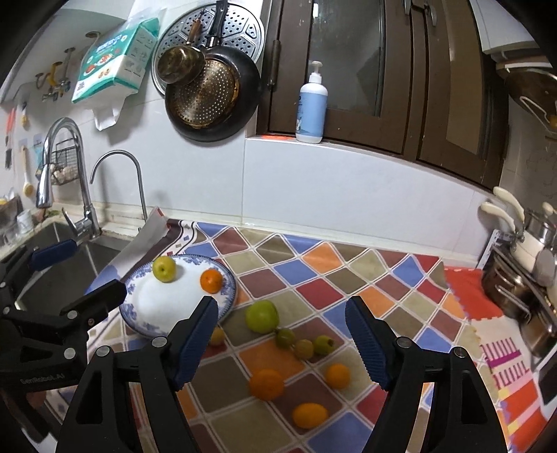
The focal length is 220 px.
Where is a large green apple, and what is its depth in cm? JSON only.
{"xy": [262, 316], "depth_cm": 28.0}
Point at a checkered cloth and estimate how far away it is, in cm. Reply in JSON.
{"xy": [348, 265], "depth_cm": 46.7}
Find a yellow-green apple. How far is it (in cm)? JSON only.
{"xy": [164, 268], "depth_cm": 34.1}
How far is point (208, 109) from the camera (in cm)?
35.5
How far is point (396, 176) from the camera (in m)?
0.409
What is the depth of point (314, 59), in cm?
37.3
